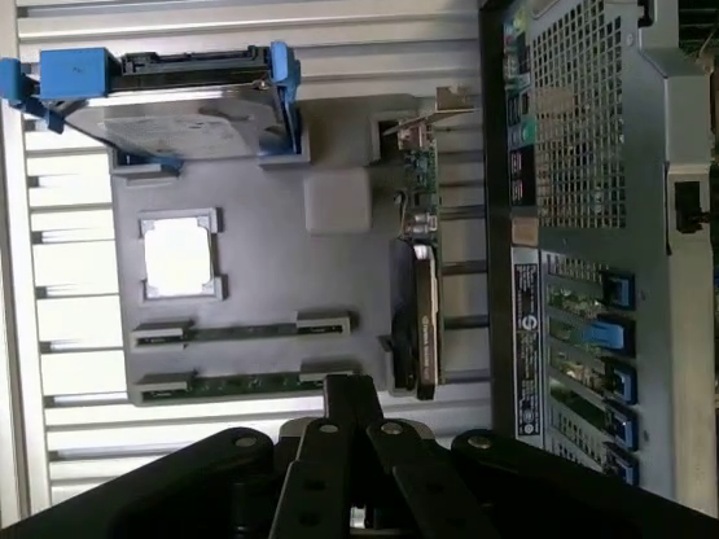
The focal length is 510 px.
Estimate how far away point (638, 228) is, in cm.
21.2
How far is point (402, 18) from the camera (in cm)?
36.1
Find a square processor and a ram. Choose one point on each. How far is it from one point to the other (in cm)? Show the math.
Square processor: at (179, 259), depth ≈ 34.2 cm
Ram: at (244, 385), depth ≈ 34.9 cm
Difference in the image plane ≈ 9.6 cm
Depth difference = 34.9 − 34.2 = 0.7 cm
Straight-line distance = √(difference in the image plane² + depth difference²) = √(9.6² + 0.7²) = 9.6 cm
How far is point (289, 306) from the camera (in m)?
0.355
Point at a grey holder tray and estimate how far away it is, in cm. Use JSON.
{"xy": [337, 194], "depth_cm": 21.6}
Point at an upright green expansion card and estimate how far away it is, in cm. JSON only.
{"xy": [421, 183], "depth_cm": 28.8}
